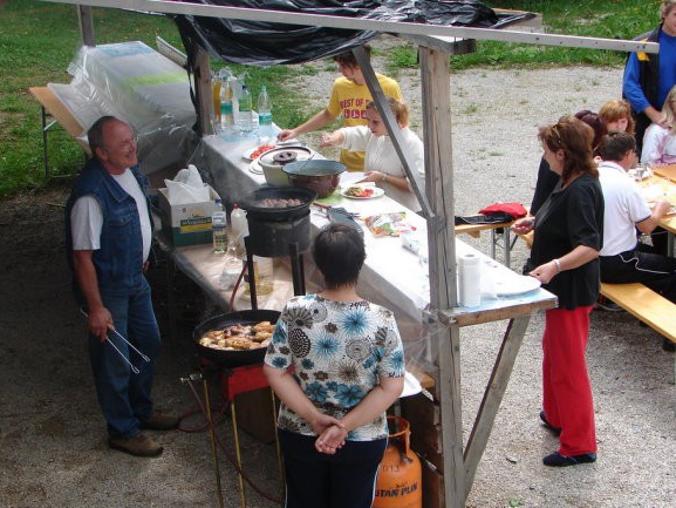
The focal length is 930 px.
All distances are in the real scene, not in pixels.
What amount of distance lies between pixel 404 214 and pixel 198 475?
6.32 ft

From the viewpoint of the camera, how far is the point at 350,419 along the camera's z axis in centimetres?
343

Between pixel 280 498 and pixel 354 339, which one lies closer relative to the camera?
pixel 354 339

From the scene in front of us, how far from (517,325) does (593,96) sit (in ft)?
27.3

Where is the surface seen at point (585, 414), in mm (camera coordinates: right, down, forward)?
(1252, 813, 4745)

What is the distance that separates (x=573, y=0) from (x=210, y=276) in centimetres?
1456

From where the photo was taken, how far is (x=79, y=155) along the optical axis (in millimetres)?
10468

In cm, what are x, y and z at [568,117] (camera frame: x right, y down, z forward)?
(112, -66, 456)

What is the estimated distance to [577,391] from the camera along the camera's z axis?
468cm

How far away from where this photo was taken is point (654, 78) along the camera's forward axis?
25.5ft

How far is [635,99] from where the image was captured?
770 centimetres

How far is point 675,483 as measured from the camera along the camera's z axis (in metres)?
4.67

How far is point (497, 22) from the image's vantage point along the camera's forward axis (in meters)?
3.73

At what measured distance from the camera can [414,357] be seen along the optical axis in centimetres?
440

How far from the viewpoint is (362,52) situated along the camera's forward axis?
13.6 feet

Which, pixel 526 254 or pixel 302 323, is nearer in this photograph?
pixel 302 323

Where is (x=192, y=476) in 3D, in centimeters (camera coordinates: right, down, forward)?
(-75, 115, 480)

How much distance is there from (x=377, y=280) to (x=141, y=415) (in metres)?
1.57

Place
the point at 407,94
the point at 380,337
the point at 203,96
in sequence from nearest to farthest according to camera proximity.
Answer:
the point at 380,337, the point at 203,96, the point at 407,94

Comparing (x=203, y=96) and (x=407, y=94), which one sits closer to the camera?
(x=203, y=96)

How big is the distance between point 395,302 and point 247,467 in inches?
46.8

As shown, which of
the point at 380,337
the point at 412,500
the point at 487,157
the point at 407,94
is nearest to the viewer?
the point at 380,337

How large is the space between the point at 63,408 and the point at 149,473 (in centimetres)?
92
